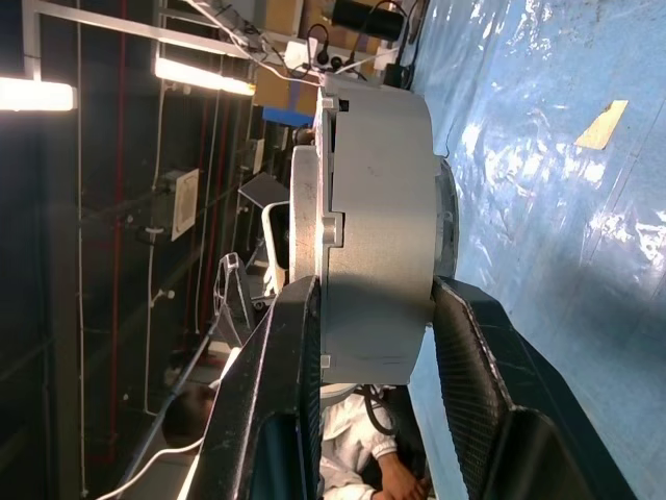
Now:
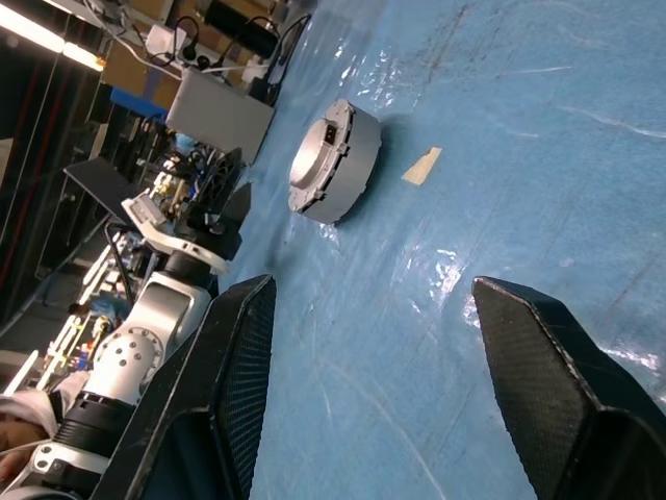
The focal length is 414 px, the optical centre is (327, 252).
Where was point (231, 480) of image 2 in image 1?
on the gripper
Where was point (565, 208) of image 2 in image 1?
out of view
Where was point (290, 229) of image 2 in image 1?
hidden
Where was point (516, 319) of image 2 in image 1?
on the gripper
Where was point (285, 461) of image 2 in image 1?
hidden
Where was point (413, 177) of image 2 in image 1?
[591, 141]
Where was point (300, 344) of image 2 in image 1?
hidden
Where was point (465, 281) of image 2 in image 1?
out of view
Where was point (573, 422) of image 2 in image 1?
on the gripper
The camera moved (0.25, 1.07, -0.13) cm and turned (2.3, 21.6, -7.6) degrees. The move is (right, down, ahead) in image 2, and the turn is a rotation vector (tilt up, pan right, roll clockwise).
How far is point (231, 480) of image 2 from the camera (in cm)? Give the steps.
Same point in image 1: it moves with the camera, so can't triangulate
Estimated depth ≈ 6.6 cm
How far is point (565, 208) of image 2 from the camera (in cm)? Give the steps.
Same point in image 1: out of view, so can't triangulate
Estimated depth ≈ 15.3 cm
